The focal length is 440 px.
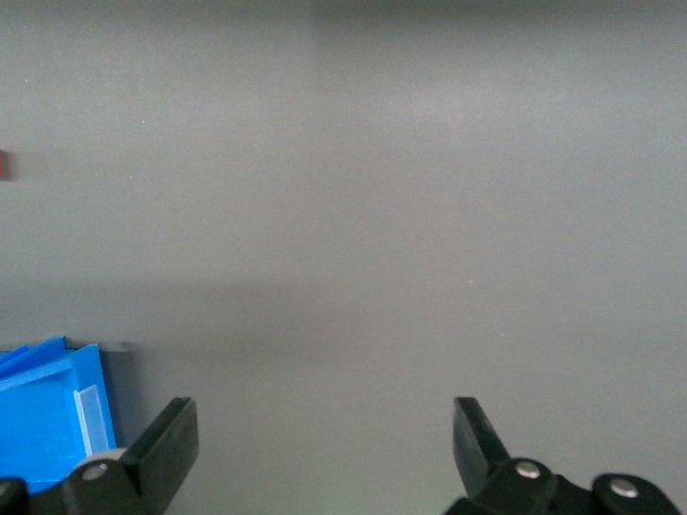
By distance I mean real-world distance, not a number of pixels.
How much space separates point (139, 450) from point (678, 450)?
0.76m

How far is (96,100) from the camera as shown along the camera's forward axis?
0.54 m

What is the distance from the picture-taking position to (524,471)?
0.335ft

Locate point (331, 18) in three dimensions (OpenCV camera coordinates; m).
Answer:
(-0.014, -0.277, 0.508)

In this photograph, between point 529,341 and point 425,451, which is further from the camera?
point 425,451

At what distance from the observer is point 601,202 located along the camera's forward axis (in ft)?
1.78

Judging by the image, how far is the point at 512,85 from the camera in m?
0.52

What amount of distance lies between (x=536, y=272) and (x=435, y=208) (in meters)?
0.16

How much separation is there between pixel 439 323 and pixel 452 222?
136mm

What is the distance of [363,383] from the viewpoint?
1.988ft

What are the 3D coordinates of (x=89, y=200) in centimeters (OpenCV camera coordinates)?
(-32.6, -7.3, 56.2)

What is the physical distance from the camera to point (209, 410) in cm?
62.2

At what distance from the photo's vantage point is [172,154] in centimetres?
54.7

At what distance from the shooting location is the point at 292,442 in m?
0.63

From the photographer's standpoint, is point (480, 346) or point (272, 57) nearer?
point (272, 57)

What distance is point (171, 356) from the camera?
0.61 metres

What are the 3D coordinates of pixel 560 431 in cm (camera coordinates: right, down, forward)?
(30.5, 24.5, 61.2)

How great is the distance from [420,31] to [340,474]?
0.60 metres

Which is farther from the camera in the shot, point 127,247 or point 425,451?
point 425,451

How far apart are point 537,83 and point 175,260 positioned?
0.50 metres

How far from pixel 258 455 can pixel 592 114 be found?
633 mm
